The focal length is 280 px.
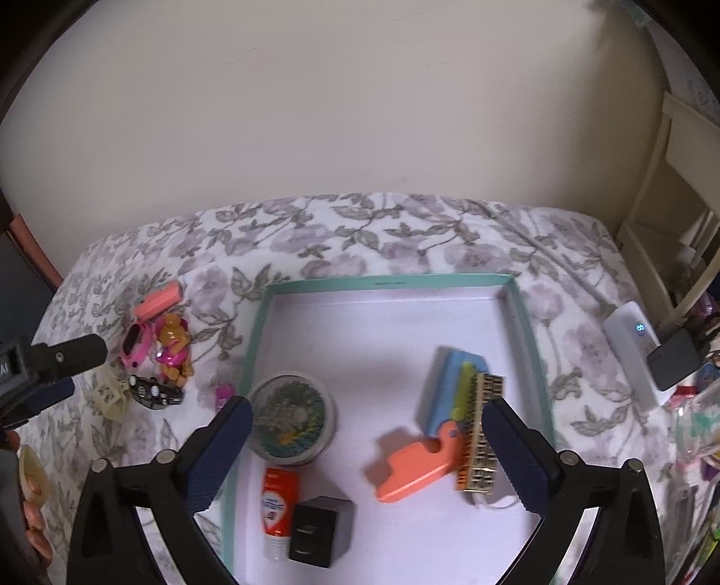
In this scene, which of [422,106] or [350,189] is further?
[350,189]

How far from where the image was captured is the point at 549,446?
0.066m

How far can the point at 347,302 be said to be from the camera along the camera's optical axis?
0.262 metres

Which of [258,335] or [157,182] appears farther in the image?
[157,182]

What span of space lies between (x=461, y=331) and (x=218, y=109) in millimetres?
453

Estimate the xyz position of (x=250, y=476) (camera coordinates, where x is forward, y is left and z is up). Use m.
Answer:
(0.179, 0.090, -0.125)

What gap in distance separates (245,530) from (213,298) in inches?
9.69

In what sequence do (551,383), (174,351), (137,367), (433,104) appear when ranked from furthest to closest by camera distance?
(433,104), (137,367), (174,351), (551,383)

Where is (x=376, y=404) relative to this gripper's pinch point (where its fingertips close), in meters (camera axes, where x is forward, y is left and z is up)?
(0.077, -0.008, -0.031)

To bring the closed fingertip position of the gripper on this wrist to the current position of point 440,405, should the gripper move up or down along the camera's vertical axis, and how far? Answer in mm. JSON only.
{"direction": "down", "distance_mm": 25}

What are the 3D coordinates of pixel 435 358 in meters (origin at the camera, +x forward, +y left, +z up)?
(0.223, -0.058, -0.034)

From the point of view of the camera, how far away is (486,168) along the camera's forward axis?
330 mm

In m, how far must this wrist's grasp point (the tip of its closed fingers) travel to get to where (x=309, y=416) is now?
0.069

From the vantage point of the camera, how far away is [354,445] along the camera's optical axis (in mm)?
191

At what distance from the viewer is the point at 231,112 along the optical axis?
293 mm

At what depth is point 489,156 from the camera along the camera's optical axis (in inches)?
12.37

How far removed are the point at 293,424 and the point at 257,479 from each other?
64 mm

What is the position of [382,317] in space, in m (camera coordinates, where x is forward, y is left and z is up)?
(0.251, -0.015, 0.000)

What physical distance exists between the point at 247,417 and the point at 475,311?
0.214m

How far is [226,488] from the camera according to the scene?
15.2 centimetres

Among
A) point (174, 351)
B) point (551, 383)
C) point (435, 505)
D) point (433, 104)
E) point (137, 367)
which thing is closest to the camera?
point (435, 505)

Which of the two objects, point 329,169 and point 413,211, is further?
point 329,169

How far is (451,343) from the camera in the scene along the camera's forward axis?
229mm

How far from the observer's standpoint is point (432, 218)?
0.328 meters

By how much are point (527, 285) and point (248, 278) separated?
1.014 ft

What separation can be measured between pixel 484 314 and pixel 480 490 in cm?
15.8

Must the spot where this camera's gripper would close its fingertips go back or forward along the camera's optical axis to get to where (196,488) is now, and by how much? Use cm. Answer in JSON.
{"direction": "back", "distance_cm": 7.1}
